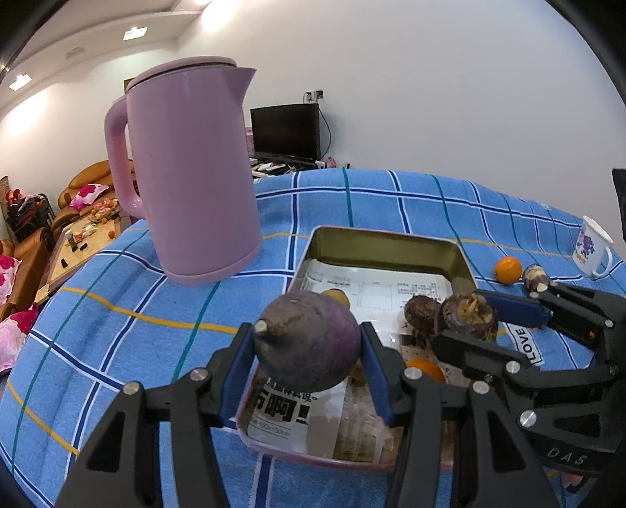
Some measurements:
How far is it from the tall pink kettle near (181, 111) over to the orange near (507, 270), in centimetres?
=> About 37.6 centimetres
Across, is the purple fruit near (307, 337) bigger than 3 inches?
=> No
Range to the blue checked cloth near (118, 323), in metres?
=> About 0.179 metres
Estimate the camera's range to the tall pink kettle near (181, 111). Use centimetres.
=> About 14.6 centimetres
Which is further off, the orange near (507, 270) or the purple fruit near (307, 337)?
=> The orange
